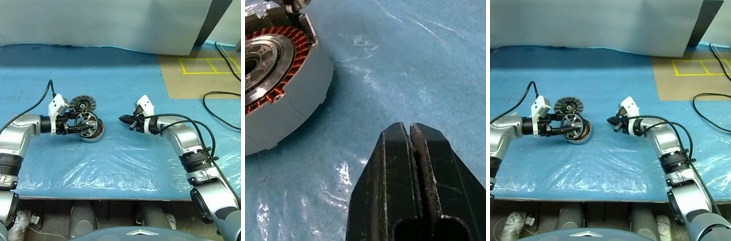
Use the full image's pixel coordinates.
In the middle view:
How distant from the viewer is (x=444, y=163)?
0.231 ft

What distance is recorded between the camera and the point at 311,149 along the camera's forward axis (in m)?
0.14

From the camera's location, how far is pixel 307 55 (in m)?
0.14

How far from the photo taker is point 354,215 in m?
0.06

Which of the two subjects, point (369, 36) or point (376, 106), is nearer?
point (376, 106)

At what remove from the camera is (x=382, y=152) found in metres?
0.07

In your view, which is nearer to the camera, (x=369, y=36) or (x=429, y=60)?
(x=429, y=60)

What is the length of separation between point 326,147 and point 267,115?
0.03m

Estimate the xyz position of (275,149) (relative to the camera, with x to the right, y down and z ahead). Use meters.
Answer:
(-0.046, 0.015, 0.154)

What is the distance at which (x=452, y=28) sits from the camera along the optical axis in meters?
0.17

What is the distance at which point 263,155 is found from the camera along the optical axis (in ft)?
0.50

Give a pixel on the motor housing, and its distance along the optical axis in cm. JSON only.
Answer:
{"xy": [252, 85], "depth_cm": 14.8}

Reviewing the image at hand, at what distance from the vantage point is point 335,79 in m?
0.17

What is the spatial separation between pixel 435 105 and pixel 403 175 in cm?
7.9

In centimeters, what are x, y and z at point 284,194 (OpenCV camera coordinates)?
(-3.7, 3.4, 13.5)

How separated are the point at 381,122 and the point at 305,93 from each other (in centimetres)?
4.0

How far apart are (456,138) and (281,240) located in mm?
85

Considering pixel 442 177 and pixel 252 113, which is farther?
pixel 252 113
